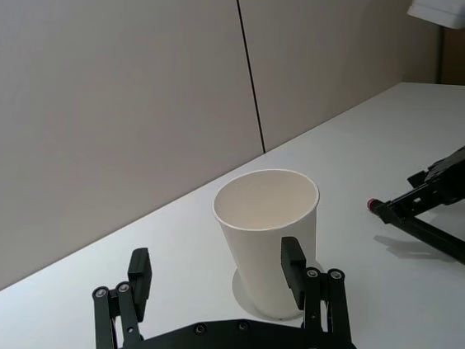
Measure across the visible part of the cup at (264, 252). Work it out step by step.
Physical span ≈ 13.2 cm
Endpoints: (263, 316), (266, 169)
Apparent span = √((266 - 263)² + (316 - 169)²) = 147 px
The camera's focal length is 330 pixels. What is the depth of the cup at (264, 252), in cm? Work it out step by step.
Depth = focal length × physical span / apparent span = 330 × 13.2 / 147 = 29.6 cm
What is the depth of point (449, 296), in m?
0.276
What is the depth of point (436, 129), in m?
0.535
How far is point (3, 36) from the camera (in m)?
0.346
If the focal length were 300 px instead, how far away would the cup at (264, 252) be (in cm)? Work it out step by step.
Depth = focal length × physical span / apparent span = 300 × 13.2 / 147 = 26.9 cm
